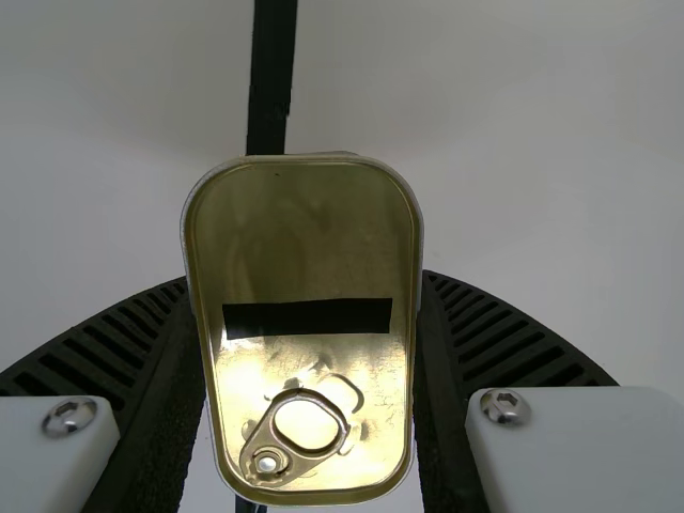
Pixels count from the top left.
[INFO] pixel (253,255) camera range: 0.10 metres
[INFO] the SPAM tin near (311,246) camera distance: 0.10 metres
[INFO] camera range to pixel (254,229): 0.09 metres
[INFO] camera-to-pixel (92,356) distance: 0.08 metres
[INFO] pixel (285,252) to pixel (92,356) straight line: 0.04 metres
[INFO] camera-to-pixel (493,282) distance: 0.23 metres
